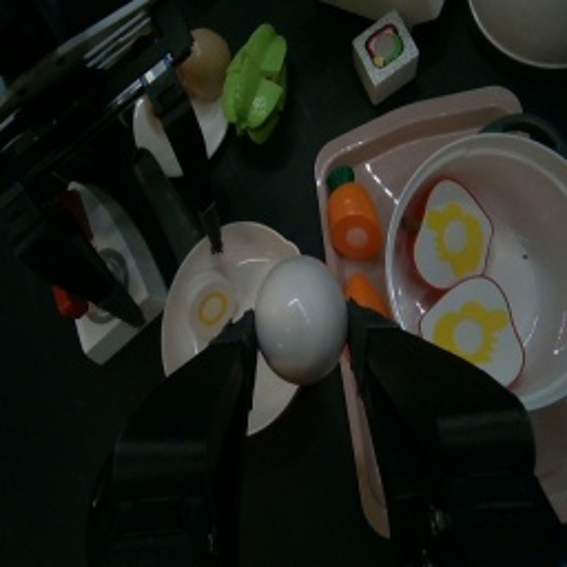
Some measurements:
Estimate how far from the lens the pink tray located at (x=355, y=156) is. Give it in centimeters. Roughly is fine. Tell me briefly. Somewhere near 28cm.
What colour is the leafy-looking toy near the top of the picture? It is bright green.
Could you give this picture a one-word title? Playtime
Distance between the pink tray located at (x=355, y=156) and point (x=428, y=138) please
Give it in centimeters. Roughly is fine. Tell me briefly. Somewhere around 6cm.
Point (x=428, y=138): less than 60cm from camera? Yes.
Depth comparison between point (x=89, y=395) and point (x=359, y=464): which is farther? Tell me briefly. Point (x=89, y=395) lies farther out.
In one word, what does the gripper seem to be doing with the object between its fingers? Holding
